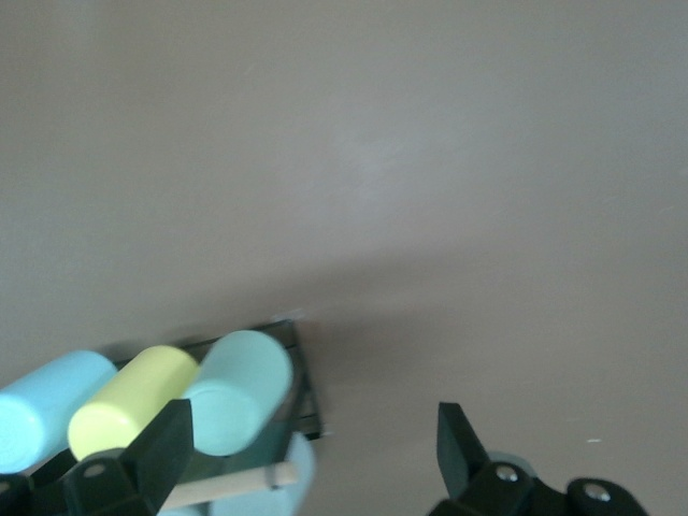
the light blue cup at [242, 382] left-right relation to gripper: left
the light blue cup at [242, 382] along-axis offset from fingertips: 124 mm
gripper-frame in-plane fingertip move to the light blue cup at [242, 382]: 61 mm to the left, 41 mm down
